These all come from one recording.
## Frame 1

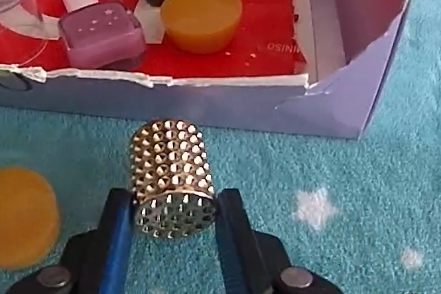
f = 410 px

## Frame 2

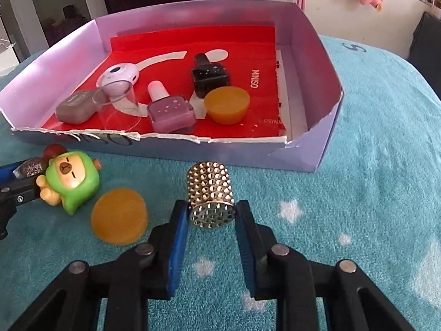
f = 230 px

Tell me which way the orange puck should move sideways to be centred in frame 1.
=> right
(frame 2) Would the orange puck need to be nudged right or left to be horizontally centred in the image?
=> right
